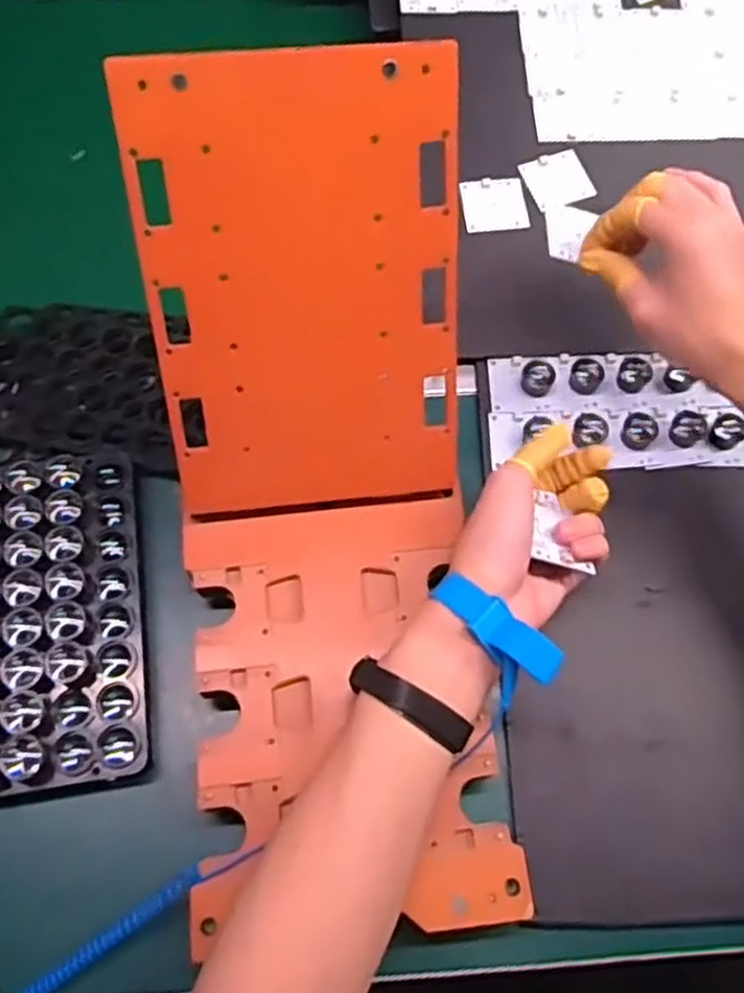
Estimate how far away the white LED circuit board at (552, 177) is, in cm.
60.8
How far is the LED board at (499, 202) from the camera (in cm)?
59.8
